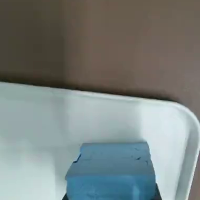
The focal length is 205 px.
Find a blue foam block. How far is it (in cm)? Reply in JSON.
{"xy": [112, 176], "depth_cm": 12.8}
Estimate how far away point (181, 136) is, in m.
0.176
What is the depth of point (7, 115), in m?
0.166
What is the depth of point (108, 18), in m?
0.152
